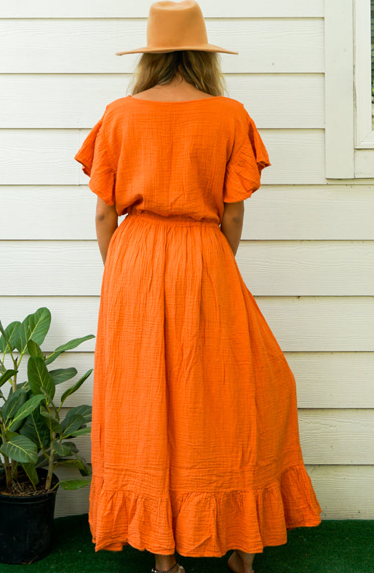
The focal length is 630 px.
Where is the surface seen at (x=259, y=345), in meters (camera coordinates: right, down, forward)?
(0.22, 0.18, 1.88)

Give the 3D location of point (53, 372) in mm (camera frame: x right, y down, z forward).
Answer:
(-470, 301, 2216)

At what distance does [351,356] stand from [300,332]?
218mm

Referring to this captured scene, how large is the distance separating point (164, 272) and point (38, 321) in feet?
2.10

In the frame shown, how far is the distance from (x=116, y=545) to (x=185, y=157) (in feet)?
3.70

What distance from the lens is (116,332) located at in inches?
72.1

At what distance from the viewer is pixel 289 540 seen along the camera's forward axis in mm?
2234

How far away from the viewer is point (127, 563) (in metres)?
2.08

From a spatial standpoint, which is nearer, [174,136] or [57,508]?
[174,136]

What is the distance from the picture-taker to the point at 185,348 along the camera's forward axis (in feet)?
5.82

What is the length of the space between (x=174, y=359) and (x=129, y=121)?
26.9 inches

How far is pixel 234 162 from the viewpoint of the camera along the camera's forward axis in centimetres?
184

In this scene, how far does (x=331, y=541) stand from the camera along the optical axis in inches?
87.3

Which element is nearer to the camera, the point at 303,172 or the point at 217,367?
the point at 217,367

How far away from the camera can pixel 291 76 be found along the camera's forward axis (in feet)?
7.79

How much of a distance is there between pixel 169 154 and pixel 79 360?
1007 mm

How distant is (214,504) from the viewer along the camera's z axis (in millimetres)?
1749

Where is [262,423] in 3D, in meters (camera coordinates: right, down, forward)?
(0.22, 0.41, 1.85)

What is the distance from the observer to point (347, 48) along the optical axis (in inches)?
92.1

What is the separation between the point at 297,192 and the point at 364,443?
1.00 metres

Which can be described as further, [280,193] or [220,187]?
[280,193]
